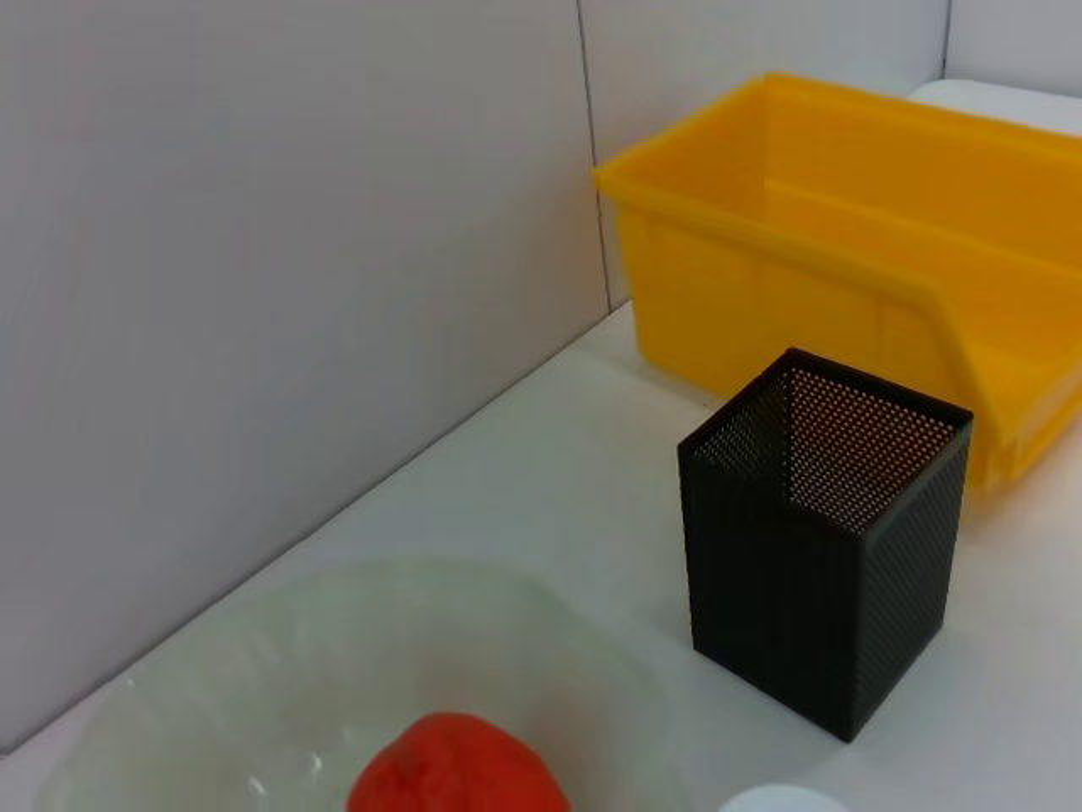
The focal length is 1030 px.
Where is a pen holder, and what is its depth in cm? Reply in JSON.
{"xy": [829, 542], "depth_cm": 32.5}
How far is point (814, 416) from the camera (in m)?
0.398
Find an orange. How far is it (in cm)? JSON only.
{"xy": [457, 772], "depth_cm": 32.2}
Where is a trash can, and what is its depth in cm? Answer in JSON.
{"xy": [878, 305], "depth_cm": 41.9}
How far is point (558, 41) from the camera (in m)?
0.511
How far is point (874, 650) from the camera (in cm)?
35.9
